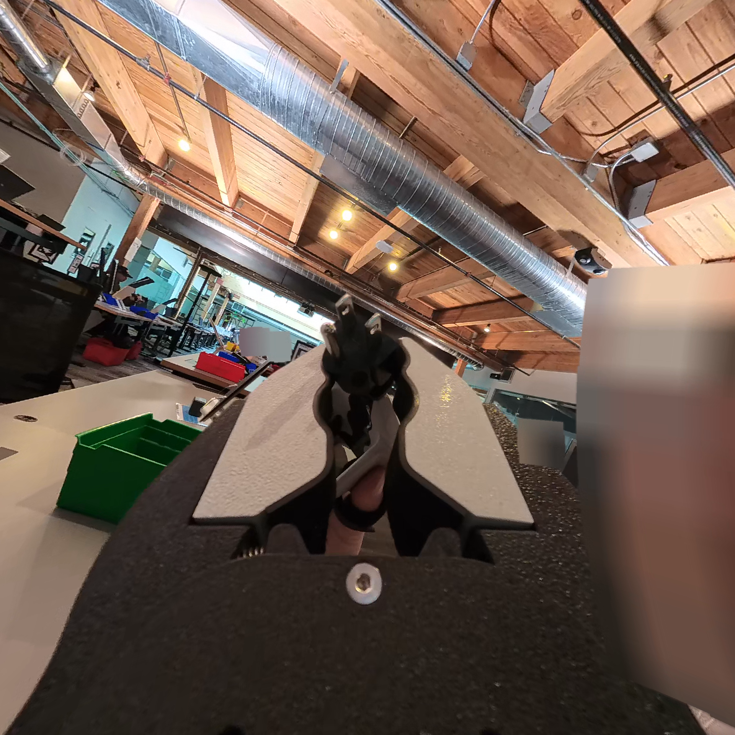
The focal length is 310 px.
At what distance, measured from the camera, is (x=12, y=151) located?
4.761 meters

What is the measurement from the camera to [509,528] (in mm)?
62

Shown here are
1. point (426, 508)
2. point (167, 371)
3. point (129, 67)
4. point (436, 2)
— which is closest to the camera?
point (426, 508)

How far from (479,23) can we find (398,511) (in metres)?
2.933

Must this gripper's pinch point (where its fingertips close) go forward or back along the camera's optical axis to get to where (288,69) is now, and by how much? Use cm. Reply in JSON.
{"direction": "forward", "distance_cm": 185.4}

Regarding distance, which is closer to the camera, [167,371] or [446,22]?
[167,371]

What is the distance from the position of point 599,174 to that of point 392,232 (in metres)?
2.316

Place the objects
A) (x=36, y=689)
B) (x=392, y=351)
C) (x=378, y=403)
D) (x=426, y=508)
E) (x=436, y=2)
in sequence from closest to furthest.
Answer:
(x=36, y=689), (x=426, y=508), (x=392, y=351), (x=378, y=403), (x=436, y=2)

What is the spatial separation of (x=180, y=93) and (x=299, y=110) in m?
2.764

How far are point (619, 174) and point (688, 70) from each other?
2.558 feet

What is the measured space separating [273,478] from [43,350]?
1.697m

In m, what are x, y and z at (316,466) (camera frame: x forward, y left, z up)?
(0.073, 0.012, -0.023)

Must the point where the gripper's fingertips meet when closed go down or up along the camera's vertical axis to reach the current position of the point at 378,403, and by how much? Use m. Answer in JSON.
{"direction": "down", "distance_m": 0.025}

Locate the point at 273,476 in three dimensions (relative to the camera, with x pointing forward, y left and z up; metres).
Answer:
(0.071, 0.022, -0.025)

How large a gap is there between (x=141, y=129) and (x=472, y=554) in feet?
21.188

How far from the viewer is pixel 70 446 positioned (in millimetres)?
580

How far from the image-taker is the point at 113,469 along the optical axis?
42.3 cm

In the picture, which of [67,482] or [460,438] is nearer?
[460,438]

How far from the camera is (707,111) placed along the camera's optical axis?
196.1cm

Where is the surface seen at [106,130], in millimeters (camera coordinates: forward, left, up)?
(4163, 3516, 3196)

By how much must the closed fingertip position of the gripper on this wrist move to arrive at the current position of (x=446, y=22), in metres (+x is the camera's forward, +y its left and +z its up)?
(1.806, -0.501, 2.171)

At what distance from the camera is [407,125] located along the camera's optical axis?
2.855 meters

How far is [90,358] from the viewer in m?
3.835

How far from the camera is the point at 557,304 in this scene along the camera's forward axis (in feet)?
10.523

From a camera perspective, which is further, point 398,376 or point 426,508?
point 398,376

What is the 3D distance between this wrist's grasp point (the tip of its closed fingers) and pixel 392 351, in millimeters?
25

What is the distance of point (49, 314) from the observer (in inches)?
48.24
